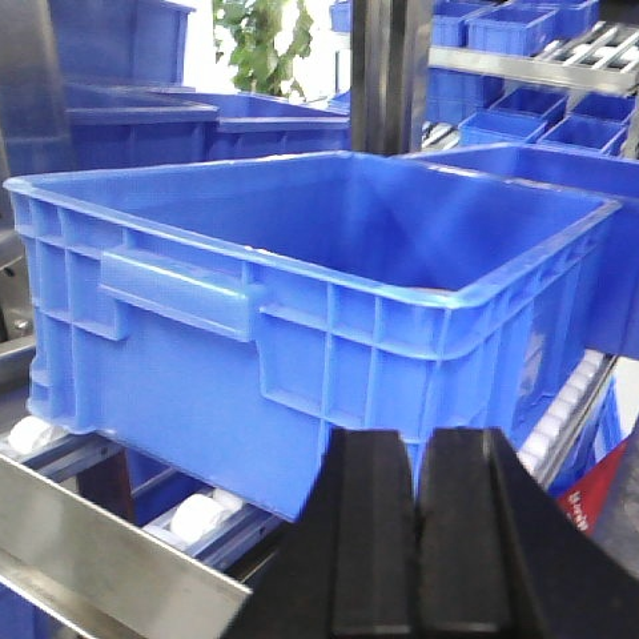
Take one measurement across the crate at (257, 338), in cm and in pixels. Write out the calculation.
Actual size ≈ 47.2 cm
Opposite edges: (36, 357), (586, 312)
Apparent size = sqrt((586 - 36)^2 + (357 - 312)^2) = 552 px
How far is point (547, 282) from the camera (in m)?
0.464
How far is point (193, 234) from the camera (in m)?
0.366
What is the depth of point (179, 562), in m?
0.349
